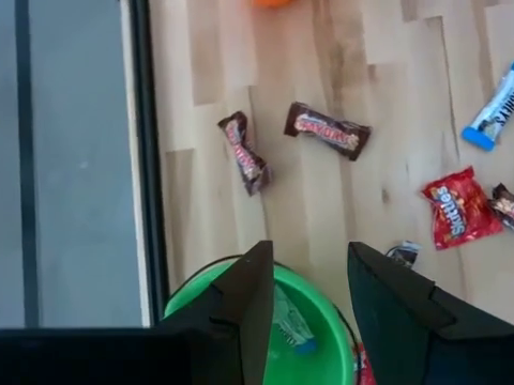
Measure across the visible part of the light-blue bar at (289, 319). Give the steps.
Physical size: about 3.1 cm
Endpoints: (278, 329), (300, 312)
Size in pixels = sqrt((300 - 278)^2 + (329 - 312)^2) = 28 px
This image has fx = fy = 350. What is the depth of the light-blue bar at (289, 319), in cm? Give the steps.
Distance from the camera = focal length * physical size / size in pixels = 350 * 3.1 / 28 = 38.8 cm
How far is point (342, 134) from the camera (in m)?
0.39
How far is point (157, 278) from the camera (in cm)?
43.4
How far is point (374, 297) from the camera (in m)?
0.08
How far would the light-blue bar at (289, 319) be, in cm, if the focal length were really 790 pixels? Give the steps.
Distance from the camera = focal length * physical size / size in pixels = 790 * 3.1 / 28 = 87.5 cm
